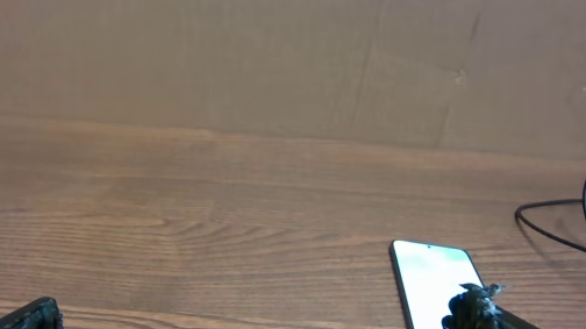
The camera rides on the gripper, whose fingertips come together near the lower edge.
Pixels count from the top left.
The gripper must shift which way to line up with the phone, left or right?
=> right
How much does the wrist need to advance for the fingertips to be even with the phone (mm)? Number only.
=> 216
